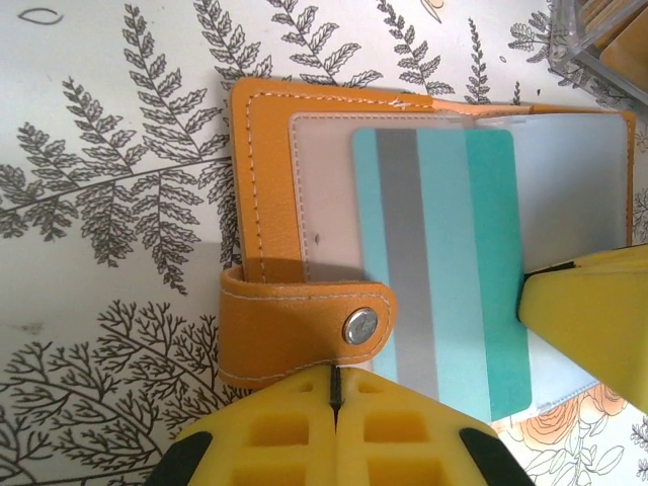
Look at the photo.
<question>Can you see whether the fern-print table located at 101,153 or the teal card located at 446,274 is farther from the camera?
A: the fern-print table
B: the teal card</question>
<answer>B: the teal card</answer>
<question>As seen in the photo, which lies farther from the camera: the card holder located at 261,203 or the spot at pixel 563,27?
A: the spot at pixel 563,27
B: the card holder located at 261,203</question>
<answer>A: the spot at pixel 563,27</answer>
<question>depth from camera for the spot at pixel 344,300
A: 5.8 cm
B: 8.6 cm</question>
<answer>B: 8.6 cm</answer>
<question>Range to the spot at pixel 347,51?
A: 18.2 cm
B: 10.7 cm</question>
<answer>B: 10.7 cm</answer>
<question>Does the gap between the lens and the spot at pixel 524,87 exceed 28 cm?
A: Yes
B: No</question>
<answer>B: No</answer>
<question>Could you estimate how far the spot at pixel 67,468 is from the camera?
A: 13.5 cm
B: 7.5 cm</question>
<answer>B: 7.5 cm</answer>
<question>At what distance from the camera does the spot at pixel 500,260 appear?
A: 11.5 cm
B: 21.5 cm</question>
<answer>A: 11.5 cm</answer>
